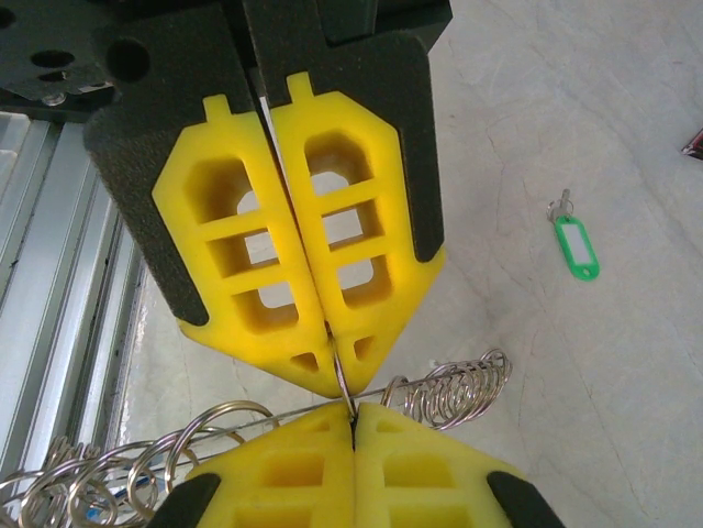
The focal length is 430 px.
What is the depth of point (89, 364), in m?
0.215
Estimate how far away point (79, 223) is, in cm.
24.7
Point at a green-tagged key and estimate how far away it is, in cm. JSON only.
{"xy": [572, 235], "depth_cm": 29.3}
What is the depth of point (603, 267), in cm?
28.9
